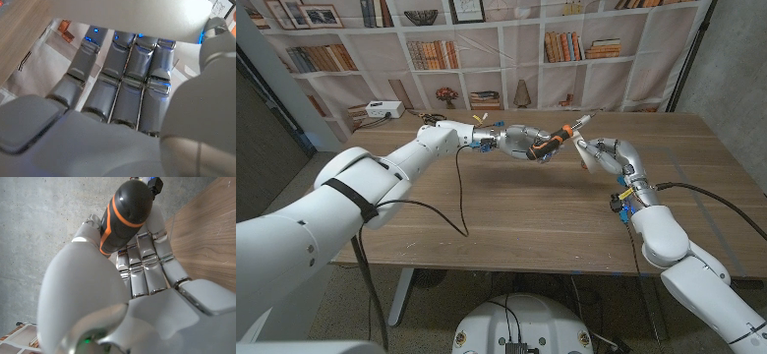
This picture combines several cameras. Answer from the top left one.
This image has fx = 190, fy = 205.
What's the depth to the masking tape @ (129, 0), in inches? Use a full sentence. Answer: The masking tape @ (129, 0) has a depth from the camera of 3.6 inches.
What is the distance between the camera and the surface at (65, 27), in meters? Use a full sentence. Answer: Measured from the camera, the surface at (65, 27) is 0.603 meters away.
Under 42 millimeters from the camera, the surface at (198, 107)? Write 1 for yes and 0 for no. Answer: 0
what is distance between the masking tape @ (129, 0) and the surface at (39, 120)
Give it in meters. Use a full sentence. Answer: Going straight from the masking tape @ (129, 0) to the surface at (39, 120) covers 0.065 meters.
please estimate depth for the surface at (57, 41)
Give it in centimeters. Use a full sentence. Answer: The surface at (57, 41) appears at a camera distance of 60.9 centimeters.
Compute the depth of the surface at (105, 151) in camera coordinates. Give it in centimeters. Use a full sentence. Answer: In camera coordinates, the surface at (105, 151) has a depth of 6.6 centimeters.
